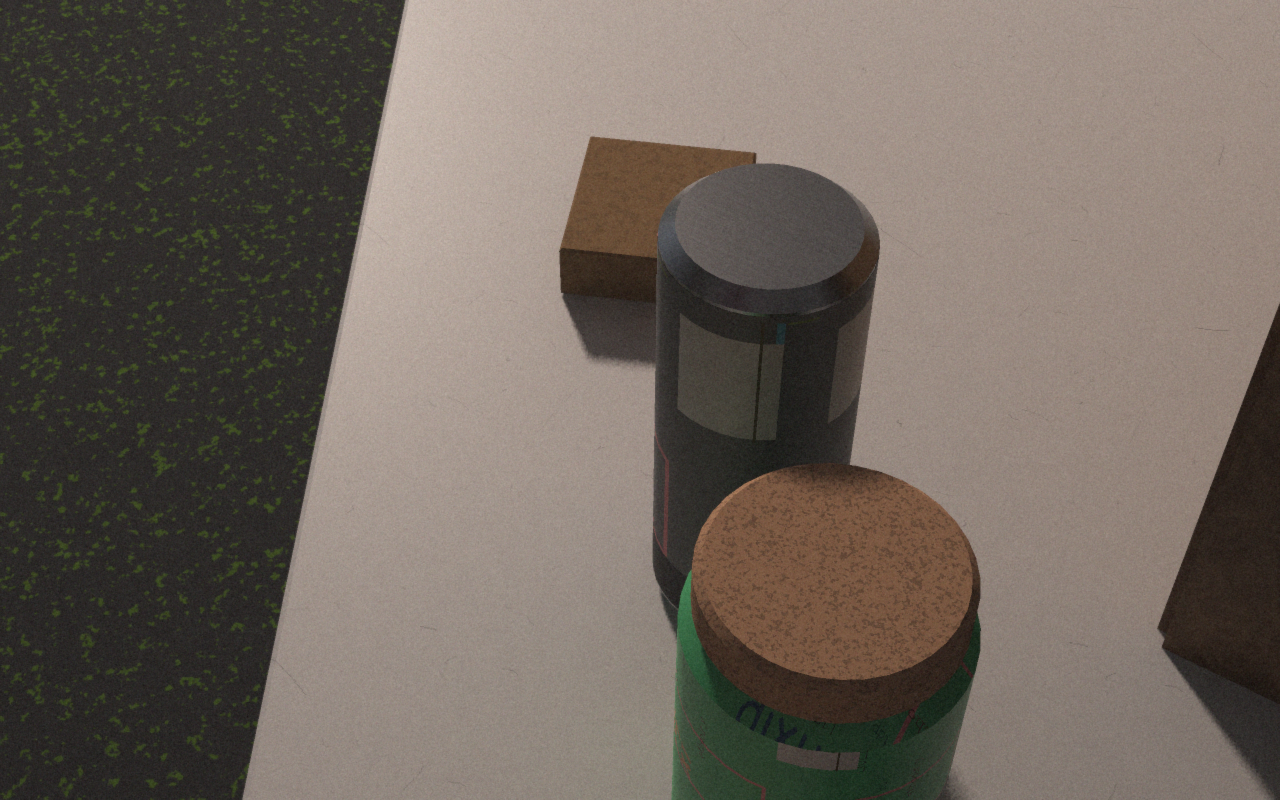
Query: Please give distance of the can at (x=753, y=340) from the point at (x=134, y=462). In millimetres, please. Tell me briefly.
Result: ~1178 millimeters
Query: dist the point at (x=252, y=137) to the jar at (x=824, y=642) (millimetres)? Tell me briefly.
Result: Best guess: 1526 millimeters.
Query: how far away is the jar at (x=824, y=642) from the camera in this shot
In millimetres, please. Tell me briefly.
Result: Around 361 millimeters.
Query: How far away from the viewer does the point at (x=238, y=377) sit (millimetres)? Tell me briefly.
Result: I'd estimate 1559 millimeters.
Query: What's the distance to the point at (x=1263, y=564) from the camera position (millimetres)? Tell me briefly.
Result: 453 millimeters.
